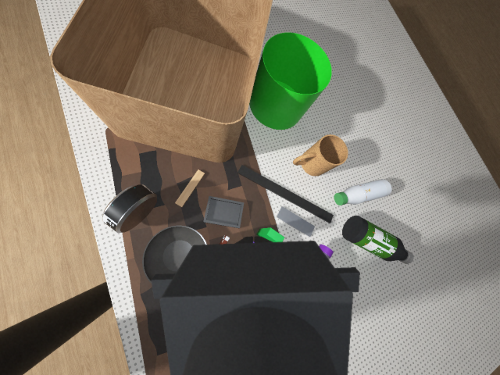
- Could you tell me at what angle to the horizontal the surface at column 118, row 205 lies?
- about 6 degrees
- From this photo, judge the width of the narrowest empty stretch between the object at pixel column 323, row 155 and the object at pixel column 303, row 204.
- about 0.057 meters
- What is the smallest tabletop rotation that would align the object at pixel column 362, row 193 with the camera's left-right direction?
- about 15 degrees
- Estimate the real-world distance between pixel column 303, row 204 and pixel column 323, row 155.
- about 0.141 meters
